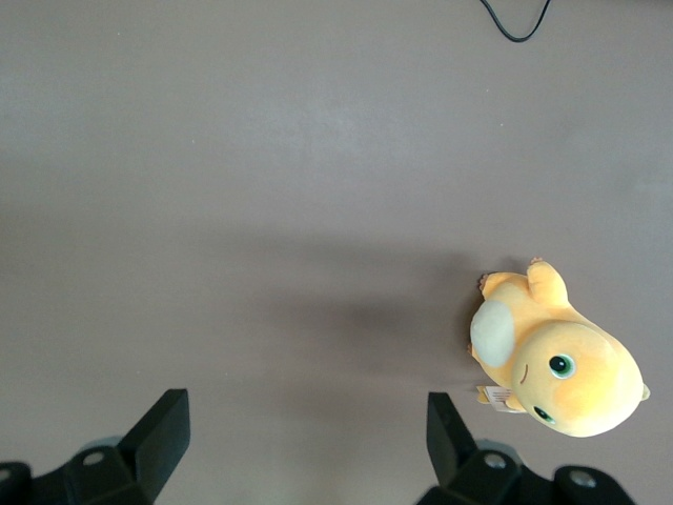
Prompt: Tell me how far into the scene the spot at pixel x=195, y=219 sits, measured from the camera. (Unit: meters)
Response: ~0.57 meters

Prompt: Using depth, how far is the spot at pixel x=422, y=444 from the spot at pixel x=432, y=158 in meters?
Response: ~0.47 meters

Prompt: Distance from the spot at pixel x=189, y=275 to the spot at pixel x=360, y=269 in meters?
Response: ~0.24 meters

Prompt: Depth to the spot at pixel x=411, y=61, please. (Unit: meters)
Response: ~0.53 meters

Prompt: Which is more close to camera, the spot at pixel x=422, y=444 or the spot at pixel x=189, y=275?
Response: The spot at pixel x=189, y=275

